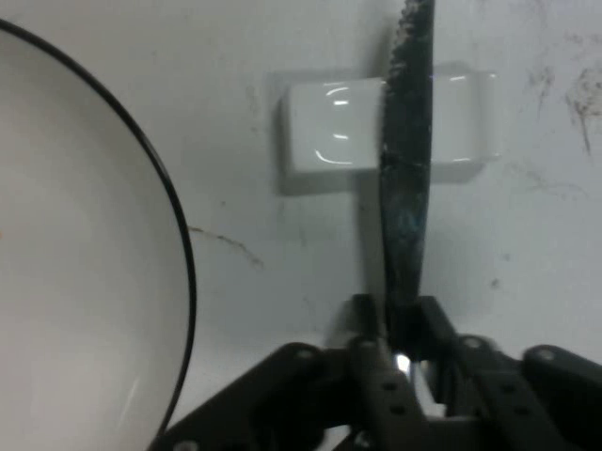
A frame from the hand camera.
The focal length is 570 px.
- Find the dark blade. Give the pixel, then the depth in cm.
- (x=407, y=188), 18.4 cm
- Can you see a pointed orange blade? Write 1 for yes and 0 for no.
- 0
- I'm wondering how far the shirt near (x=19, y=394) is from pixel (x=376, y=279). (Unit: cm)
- Can't see any shirt
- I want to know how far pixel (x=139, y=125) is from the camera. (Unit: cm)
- 20.0 cm
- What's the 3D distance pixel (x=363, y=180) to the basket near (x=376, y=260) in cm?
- Not in view
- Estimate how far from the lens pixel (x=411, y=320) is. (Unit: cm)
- 17.2 cm
